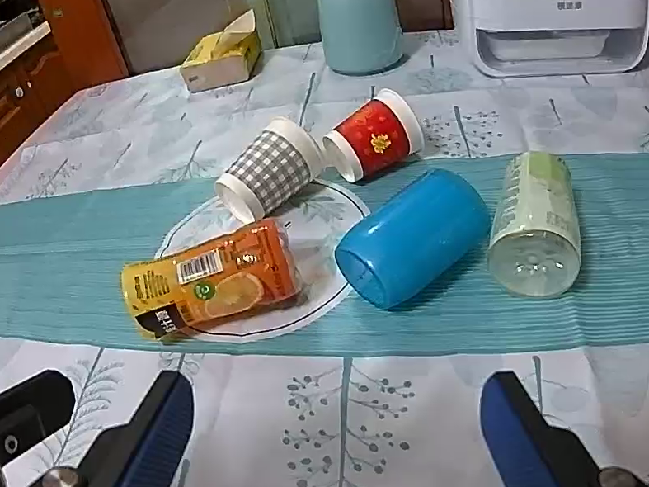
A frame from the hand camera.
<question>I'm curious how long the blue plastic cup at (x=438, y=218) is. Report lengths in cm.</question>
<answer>11.6 cm</answer>
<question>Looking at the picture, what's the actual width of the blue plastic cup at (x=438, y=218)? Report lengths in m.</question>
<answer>0.064 m</answer>
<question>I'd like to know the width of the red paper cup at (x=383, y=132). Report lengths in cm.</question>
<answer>6.1 cm</answer>
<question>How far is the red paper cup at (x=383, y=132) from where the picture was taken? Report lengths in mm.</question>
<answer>465 mm</answer>
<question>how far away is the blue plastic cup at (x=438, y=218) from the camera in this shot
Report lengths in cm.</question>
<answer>35.5 cm</answer>
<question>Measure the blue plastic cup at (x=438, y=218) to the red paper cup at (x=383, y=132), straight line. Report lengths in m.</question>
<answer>0.143 m</answer>
